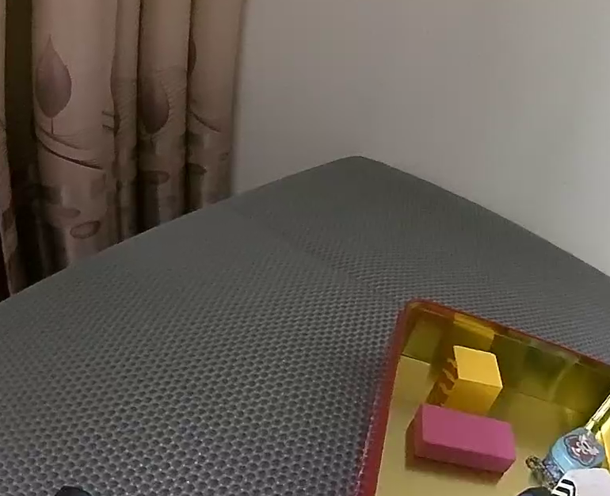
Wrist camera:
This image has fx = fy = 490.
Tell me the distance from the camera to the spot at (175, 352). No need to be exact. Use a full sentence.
Judging by eye, the spot at (175, 352) is 316 millimeters from the camera.
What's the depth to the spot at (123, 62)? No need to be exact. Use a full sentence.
The camera is separated from the spot at (123, 62) by 661 millimeters.
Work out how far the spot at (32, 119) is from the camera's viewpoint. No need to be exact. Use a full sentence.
The spot at (32, 119) has a depth from the camera of 546 millimeters.
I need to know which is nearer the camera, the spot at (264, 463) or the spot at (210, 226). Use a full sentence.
The spot at (264, 463) and the spot at (210, 226) differ in depth, and the closer of them is the spot at (264, 463).
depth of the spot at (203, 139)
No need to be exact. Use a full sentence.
Looking through the camera, the spot at (203, 139) is about 818 millimeters away.
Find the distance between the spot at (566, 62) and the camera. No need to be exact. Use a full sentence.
From the viewpoint of this photo, the spot at (566, 62) is 495 millimeters away.
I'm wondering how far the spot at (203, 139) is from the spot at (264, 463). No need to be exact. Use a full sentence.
The distance of the spot at (264, 463) from the spot at (203, 139) is about 664 millimeters.
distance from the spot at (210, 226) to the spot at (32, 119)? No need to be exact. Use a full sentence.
The spot at (210, 226) and the spot at (32, 119) sit about 311 millimeters from each other.
